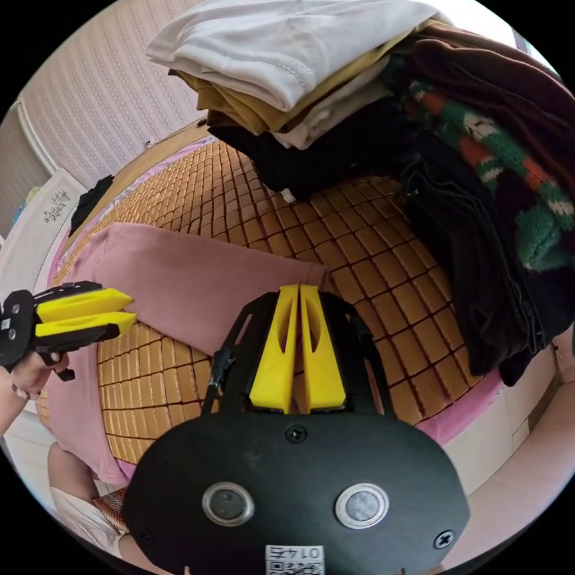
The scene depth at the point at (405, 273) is 18.4 centimeters.
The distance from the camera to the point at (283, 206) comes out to 27.8 centimeters.
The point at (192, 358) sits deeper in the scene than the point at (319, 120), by 7.6 centimeters.
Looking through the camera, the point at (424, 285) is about 17.2 centimeters away.
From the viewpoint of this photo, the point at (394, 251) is 19.9 centimeters away.
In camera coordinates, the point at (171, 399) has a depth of 18.4 centimeters.
